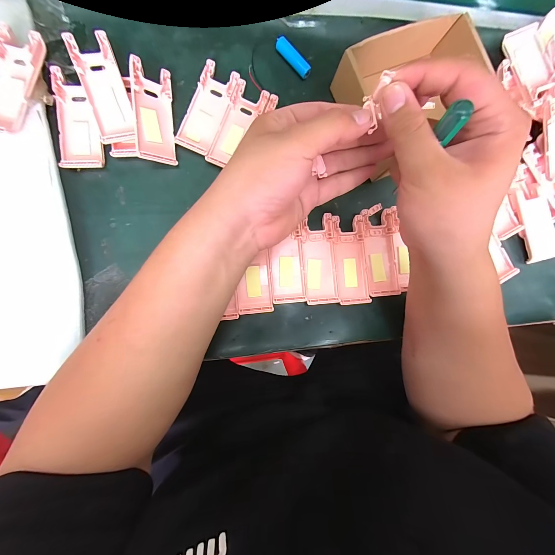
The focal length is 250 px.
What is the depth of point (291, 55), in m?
0.291
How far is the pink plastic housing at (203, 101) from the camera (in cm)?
28.1
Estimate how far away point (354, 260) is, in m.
0.289
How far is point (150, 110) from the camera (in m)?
0.256
